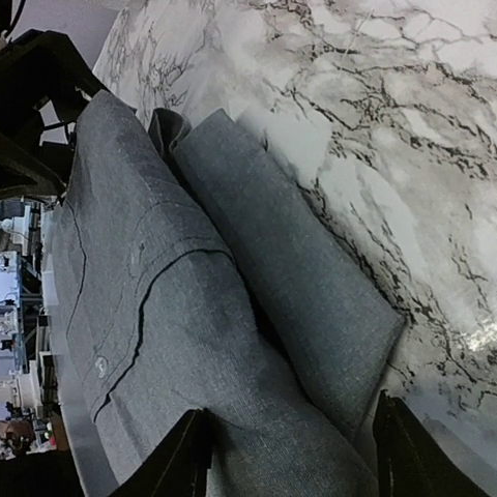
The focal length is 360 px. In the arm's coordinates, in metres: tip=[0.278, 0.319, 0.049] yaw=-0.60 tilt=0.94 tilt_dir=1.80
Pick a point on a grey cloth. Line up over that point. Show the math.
Grey cloth: at (338, 328)
Where the gripper would land: (284, 426)
Gap right in the image ≈ 0.000 m
Gap up in the image ≈ 0.027 m
Image right, in the arm's axes = (cos(yaw), sin(yaw)) = (cos(-0.60), sin(-0.60)) = (0.825, -0.565)
Image up, in the arm's axes = (-sin(yaw), cos(yaw)) = (0.565, 0.825)
Move = gap right * image right + gap up * image up = 0.000 * (0.825, -0.565) + 0.027 * (0.565, 0.825) = (0.015, 0.022) m
Goal = tip + move = (0.278, 0.319) + (0.015, 0.022) = (0.293, 0.341) m
Length of the move = sqrt(0.015^2 + 0.022^2) = 0.027 m
Lined up already (within 0.02 m)? 0.027 >= 0.02, so no
